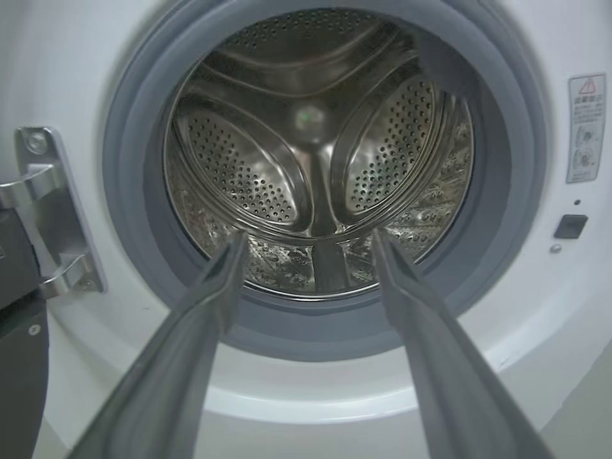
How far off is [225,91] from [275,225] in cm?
28.7

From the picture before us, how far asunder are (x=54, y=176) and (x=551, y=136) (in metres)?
0.360

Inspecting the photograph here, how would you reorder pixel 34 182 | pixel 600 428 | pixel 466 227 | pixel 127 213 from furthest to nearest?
1. pixel 600 428
2. pixel 466 227
3. pixel 127 213
4. pixel 34 182

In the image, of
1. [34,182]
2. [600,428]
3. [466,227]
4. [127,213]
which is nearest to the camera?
[34,182]

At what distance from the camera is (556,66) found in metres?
0.194

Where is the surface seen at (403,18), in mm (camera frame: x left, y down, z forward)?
(-57, -123, 177)

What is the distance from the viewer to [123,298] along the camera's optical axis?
29.4 cm

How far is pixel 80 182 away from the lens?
23.6 centimetres

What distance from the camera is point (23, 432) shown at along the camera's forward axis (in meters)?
0.232

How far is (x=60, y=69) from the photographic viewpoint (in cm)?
19.7

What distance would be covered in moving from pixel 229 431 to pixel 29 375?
0.732 ft

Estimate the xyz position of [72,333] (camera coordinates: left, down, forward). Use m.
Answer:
(0.213, 0.095, 0.291)

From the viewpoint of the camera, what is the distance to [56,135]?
0.708 ft

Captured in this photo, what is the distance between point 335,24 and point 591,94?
1.295 feet

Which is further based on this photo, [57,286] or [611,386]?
[611,386]

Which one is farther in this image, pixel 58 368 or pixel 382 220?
pixel 382 220

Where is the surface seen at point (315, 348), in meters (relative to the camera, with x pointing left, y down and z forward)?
(-0.009, 0.123, 0.330)

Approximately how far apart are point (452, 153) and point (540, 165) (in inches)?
14.06

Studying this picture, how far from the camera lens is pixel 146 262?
0.889ft

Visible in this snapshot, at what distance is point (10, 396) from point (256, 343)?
18.9 cm

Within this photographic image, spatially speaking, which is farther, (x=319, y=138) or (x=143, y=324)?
(x=319, y=138)

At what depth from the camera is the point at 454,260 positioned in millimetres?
309

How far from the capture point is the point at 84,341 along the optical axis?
0.297 meters
